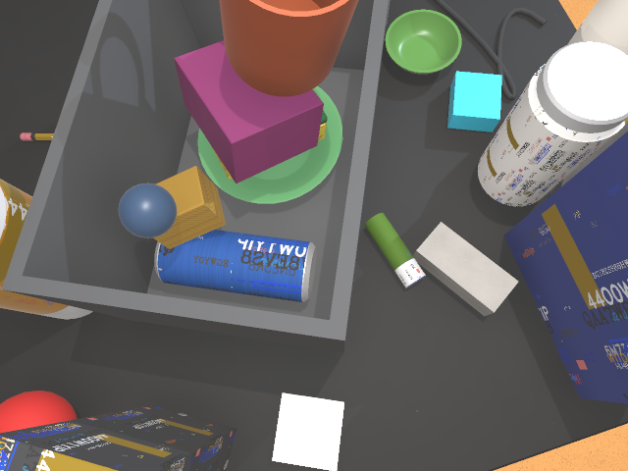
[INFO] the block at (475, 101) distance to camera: 0.442 metres
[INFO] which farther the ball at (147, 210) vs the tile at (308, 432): the tile
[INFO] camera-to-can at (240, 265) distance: 0.379 metres
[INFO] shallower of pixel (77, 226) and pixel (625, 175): pixel (625, 175)
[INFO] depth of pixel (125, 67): 0.346 metres
